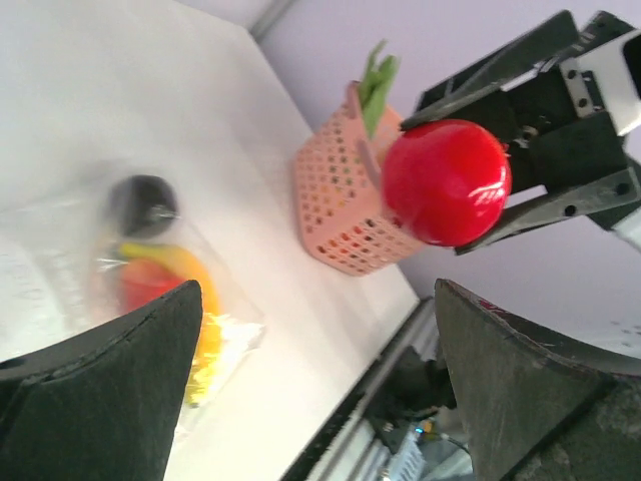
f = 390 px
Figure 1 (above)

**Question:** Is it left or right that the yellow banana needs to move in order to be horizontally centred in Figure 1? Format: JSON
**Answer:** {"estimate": "right"}

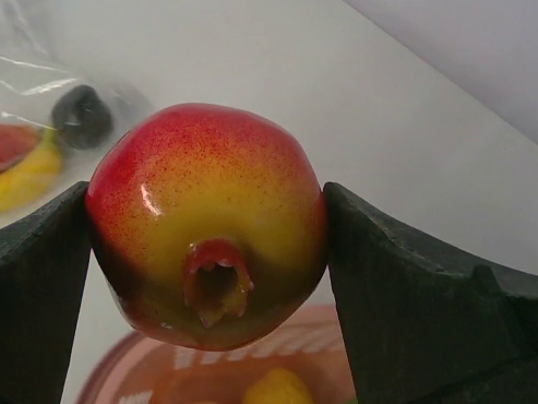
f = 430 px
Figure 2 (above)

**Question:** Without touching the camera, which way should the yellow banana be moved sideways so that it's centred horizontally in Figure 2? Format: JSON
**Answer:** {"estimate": "right"}

